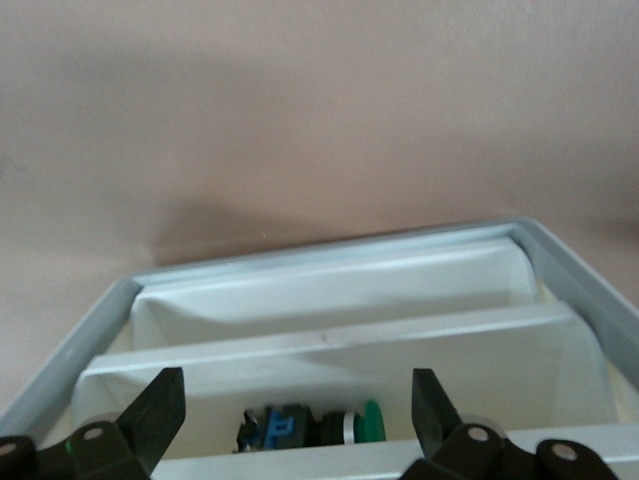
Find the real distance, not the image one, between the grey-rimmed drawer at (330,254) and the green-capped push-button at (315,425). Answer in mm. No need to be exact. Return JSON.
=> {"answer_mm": 102}
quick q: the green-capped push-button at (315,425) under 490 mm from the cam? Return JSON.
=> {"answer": true}
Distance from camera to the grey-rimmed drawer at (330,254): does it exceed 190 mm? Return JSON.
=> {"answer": true}
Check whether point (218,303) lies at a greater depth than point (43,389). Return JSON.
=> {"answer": true}
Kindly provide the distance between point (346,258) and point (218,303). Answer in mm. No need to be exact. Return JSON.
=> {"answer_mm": 93}
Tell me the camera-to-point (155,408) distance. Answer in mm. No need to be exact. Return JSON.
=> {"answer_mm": 124}
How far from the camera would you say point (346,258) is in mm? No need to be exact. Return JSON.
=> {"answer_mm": 251}
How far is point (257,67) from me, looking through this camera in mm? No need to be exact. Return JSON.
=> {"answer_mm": 215}
